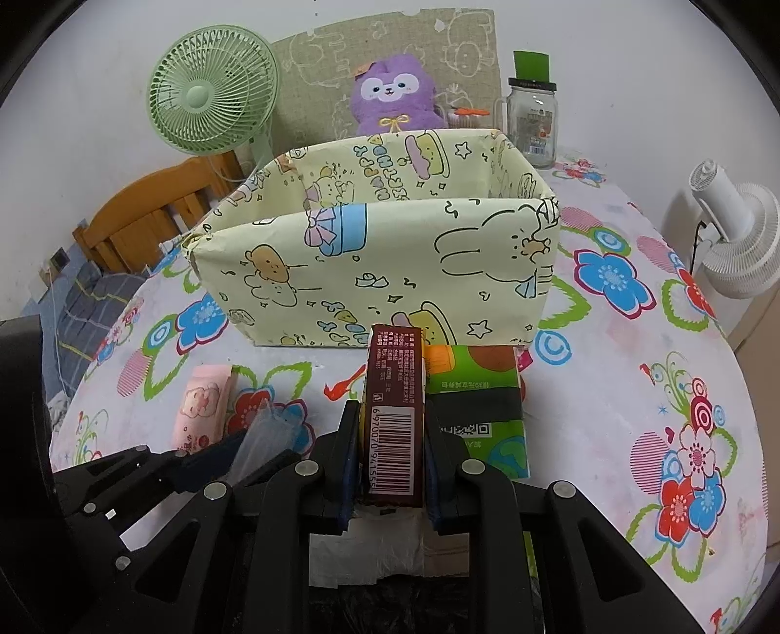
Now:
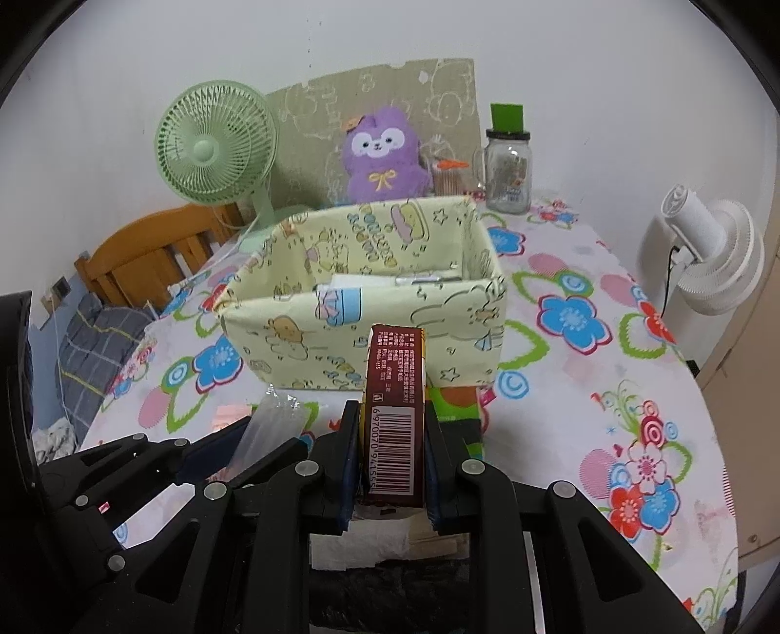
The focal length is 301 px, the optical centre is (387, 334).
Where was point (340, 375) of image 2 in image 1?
[339, 327]
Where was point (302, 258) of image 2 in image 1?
[300, 198]
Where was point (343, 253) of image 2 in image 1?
[348, 191]
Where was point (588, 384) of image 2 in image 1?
[635, 353]
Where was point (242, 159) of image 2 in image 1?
[239, 103]
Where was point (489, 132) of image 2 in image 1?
[512, 80]
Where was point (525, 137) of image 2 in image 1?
[551, 87]
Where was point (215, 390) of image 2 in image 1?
[196, 350]
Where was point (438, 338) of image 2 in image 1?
[470, 278]
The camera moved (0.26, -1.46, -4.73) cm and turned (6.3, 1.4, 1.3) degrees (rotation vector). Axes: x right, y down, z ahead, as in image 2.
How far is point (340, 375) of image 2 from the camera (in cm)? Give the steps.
Match in image 1: (339, 327)
Lens distortion: small
Without the rotation = (339, 327) rotated by (-6.3, -1.4, -1.3) degrees = (331, 361)
Disparity in y = 361 - 375 = -14 px
Pixels from centre = 361 - 334 = 27 px
Depth = (focal length * move down - pixels from centre * move ahead) / disparity = (301 * (-1.46) - 27 * (-4.73)) / (-14) = (-439.46 - (-127.71)) / (-14) = -311.75 / (-14) = 22.3 cm
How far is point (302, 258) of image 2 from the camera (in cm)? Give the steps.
Match in image 1: (300, 198)
Lens distortion: too large to triangulate
Depth: about 30.6 cm
